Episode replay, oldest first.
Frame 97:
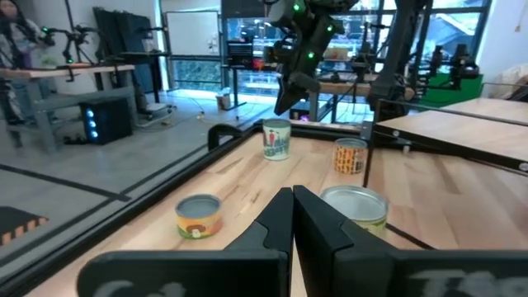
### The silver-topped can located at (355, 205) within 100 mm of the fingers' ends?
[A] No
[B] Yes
[A] No

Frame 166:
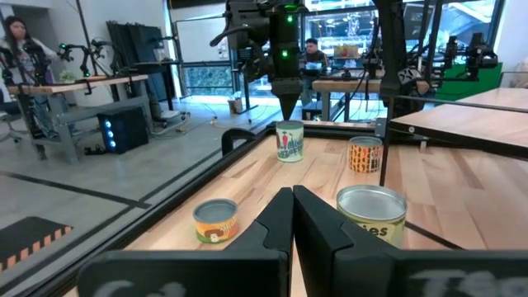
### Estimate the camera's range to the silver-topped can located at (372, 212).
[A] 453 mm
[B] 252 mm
[B] 252 mm

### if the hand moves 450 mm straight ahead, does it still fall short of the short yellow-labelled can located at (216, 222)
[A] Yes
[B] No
[B] No

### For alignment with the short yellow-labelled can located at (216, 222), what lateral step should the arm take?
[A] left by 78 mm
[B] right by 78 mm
[A] left by 78 mm

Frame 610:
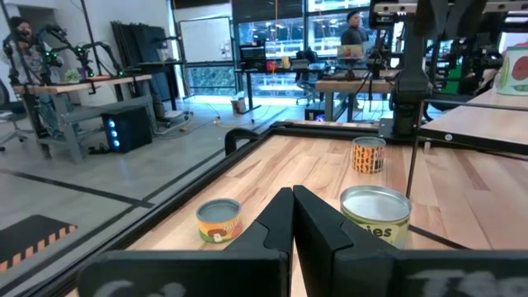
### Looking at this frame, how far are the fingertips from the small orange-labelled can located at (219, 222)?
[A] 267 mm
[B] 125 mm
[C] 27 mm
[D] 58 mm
[A] 267 mm

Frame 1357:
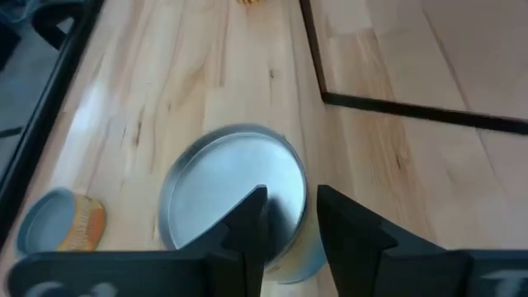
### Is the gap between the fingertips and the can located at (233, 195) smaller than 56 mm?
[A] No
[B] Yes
[B] Yes

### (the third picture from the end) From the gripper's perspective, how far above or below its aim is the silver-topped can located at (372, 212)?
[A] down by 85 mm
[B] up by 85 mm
[A] down by 85 mm

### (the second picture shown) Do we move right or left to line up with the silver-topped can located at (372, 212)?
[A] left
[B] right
[B] right

